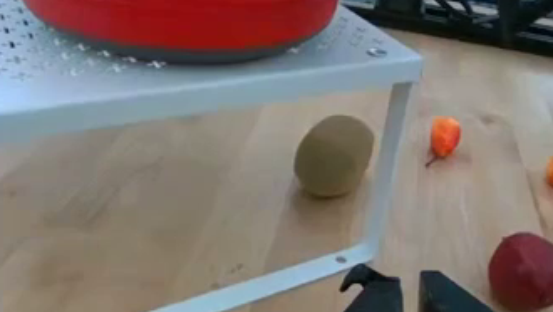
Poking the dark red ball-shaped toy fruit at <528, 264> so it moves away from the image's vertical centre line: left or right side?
left
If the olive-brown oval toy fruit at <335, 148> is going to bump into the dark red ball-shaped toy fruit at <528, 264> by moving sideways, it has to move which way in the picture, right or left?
right
